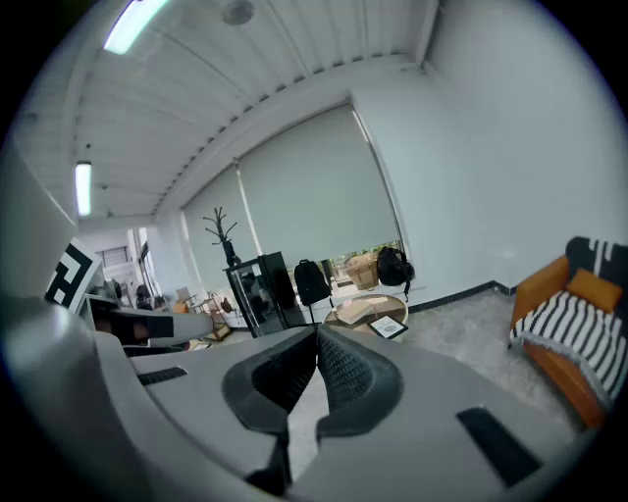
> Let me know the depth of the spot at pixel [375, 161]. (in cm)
The camera is 148.1 centimetres from the spot at pixel [375, 161].
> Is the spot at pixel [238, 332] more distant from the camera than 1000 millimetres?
yes
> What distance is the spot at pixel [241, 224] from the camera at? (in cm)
Somewhere near 205.9 centimetres.
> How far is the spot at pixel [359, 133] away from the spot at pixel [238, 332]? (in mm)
About 3430 millimetres, straight-line.
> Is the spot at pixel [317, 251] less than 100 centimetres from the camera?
no
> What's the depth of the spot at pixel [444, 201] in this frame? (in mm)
1165 millimetres, roughly.
